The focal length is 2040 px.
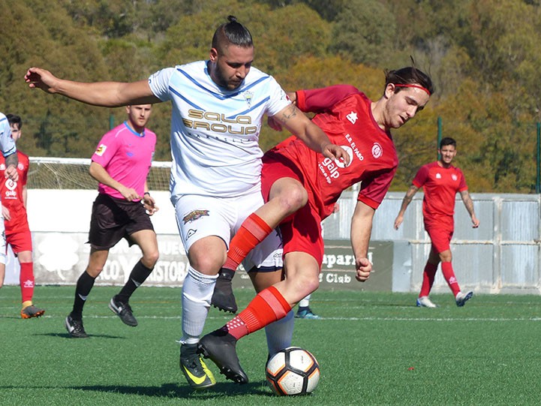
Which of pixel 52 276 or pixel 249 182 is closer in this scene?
pixel 249 182

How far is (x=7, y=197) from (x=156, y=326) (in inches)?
176

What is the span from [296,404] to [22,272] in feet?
43.5

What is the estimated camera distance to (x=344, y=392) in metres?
11.4

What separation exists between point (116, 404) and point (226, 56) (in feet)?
6.59

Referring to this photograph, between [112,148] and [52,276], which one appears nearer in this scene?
[112,148]

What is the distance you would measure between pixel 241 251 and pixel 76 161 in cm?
3049

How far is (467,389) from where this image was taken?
11.7m

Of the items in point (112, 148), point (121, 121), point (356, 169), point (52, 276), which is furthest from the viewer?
point (121, 121)

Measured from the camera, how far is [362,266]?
39.8ft

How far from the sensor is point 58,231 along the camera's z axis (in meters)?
39.4

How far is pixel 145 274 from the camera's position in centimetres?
1928

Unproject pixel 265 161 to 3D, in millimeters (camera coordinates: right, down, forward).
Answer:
(-32, -252, 12406)

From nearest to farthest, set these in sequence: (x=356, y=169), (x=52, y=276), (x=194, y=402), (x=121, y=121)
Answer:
(x=194, y=402), (x=356, y=169), (x=52, y=276), (x=121, y=121)

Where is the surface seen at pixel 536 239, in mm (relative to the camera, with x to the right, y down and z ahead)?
(5208, 721, 39905)

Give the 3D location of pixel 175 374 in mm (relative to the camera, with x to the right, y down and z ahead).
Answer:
(-615, 1113, 13242)

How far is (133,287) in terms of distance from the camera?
19016mm

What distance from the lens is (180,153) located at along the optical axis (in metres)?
11.6

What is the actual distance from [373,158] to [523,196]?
28.6 meters

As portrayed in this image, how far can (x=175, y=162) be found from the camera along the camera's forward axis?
1169 centimetres

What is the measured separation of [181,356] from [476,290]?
1156 inches

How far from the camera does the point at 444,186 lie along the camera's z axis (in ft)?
97.4

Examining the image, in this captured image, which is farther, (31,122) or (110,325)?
(31,122)
